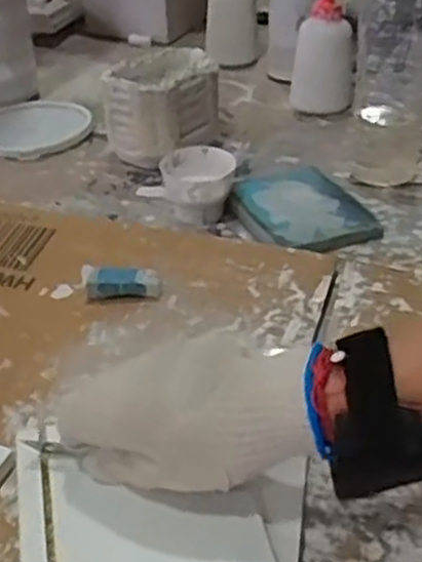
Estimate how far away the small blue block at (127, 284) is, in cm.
58.9
